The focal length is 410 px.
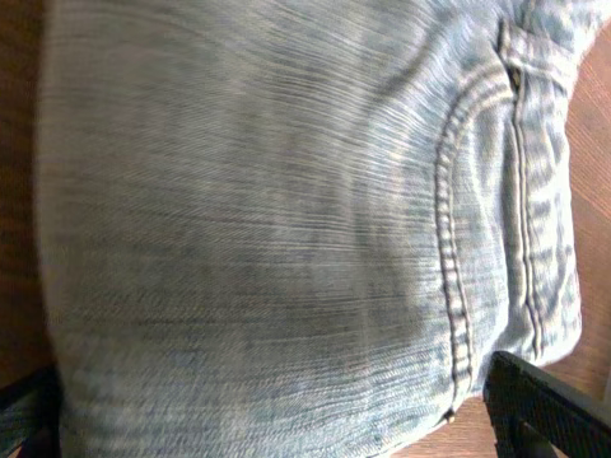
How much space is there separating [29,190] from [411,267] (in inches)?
4.63

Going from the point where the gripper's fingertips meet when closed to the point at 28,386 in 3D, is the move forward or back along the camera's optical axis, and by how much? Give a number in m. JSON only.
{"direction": "back", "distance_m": 0.020}

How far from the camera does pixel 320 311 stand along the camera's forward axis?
0.123m

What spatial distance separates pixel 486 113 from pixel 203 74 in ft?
0.409

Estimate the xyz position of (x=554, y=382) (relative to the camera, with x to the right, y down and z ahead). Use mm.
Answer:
(46, 28, 78)

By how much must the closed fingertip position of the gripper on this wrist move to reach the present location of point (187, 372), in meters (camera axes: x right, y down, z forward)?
(-0.023, 0.001, 0.003)

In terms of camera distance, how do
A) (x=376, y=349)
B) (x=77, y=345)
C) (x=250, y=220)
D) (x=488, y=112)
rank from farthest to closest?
(x=488, y=112) > (x=376, y=349) > (x=250, y=220) > (x=77, y=345)

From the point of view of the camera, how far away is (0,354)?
9.1cm

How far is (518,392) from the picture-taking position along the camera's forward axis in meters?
0.084

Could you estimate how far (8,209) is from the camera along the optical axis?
90 millimetres

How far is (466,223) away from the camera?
168 millimetres

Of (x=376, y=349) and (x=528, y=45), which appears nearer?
(x=376, y=349)

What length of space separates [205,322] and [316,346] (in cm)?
3.5

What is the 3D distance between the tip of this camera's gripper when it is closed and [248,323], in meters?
0.019

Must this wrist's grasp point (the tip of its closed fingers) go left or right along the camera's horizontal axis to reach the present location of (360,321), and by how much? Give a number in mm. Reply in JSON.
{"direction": "right", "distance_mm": 22}

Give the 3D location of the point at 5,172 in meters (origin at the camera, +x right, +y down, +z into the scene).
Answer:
(-0.067, -0.013, 0.089)

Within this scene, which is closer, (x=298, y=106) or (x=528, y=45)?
(x=298, y=106)

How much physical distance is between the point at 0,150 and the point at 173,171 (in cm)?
3.7

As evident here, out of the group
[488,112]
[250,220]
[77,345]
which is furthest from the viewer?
[488,112]

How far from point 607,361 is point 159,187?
13.29 inches

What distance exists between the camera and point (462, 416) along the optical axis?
20.2cm

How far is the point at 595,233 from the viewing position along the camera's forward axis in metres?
0.271

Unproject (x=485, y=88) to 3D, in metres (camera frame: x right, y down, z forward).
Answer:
(0.075, -0.059, 0.175)

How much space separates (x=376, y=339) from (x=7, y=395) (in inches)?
3.91

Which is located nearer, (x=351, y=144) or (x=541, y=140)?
(x=351, y=144)

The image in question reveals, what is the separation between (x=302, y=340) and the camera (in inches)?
4.65

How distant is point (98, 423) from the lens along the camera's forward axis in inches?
3.45
